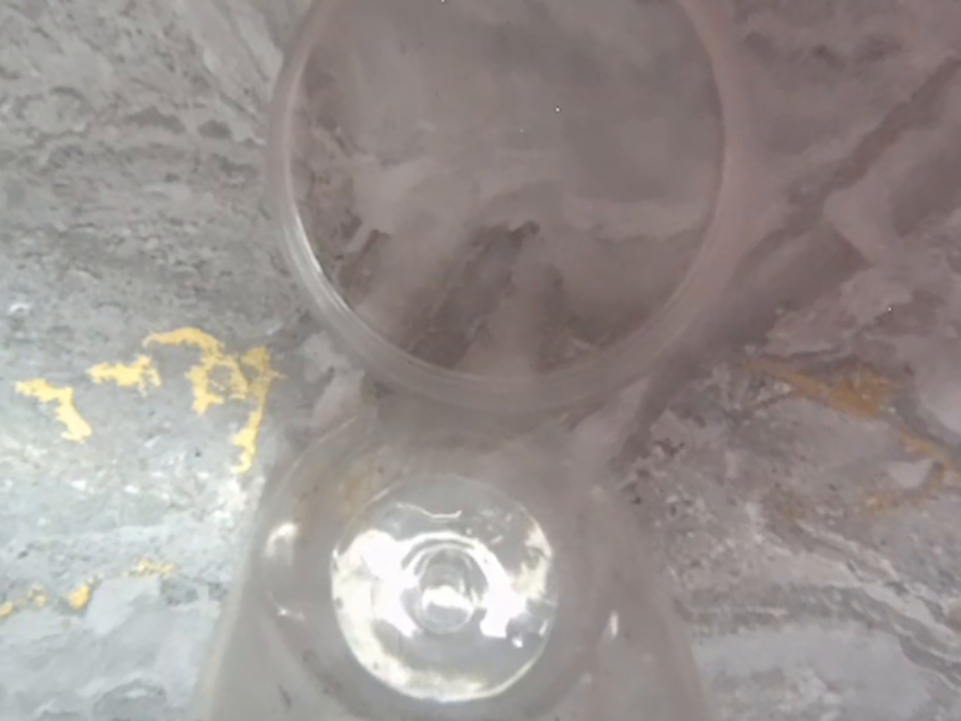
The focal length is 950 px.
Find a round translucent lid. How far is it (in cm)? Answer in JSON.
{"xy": [502, 143], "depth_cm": 13.8}
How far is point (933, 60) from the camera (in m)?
0.138
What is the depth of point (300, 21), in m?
0.132
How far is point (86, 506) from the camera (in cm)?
15.1
